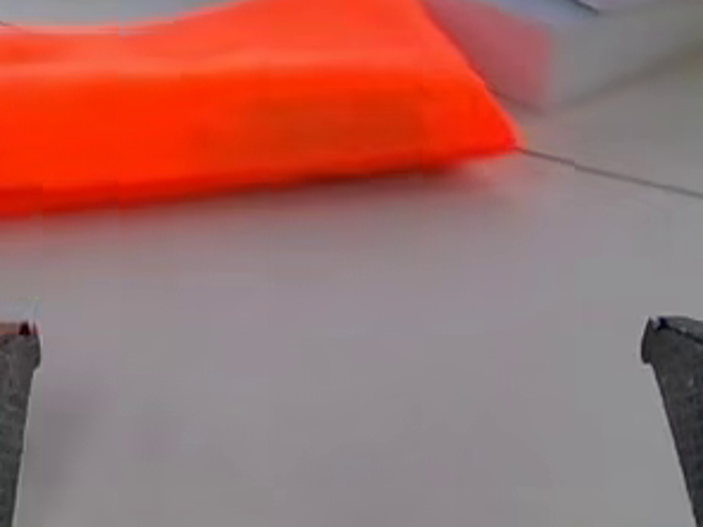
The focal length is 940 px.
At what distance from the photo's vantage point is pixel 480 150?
0.306 meters

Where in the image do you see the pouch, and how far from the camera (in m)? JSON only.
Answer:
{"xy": [188, 84], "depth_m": 0.290}

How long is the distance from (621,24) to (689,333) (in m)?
0.295

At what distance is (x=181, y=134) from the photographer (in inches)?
11.41

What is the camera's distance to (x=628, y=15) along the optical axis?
36.8cm

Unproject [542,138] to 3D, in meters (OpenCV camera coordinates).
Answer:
(0.065, -0.043, 0.333)

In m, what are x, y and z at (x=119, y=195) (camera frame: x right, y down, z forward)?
(-0.073, -0.021, 0.292)

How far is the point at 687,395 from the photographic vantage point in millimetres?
97

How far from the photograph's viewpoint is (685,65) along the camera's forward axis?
384 millimetres

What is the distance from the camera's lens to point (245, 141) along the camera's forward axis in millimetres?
293

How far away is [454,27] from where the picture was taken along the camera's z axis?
368 millimetres

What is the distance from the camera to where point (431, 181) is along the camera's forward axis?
30.7 cm
